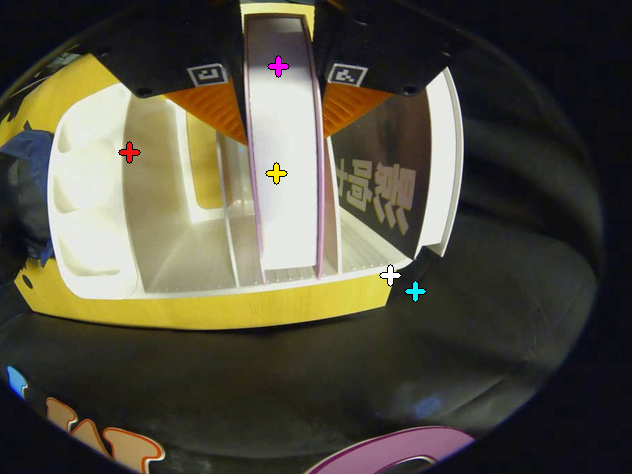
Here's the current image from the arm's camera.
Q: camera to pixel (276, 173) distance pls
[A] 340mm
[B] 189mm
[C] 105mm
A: [C] 105mm
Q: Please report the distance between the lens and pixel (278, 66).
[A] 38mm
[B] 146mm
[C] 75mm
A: [C] 75mm
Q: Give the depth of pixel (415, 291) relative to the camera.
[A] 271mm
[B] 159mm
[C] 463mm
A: [C] 463mm
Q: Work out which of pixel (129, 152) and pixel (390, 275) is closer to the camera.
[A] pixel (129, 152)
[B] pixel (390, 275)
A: [A] pixel (129, 152)
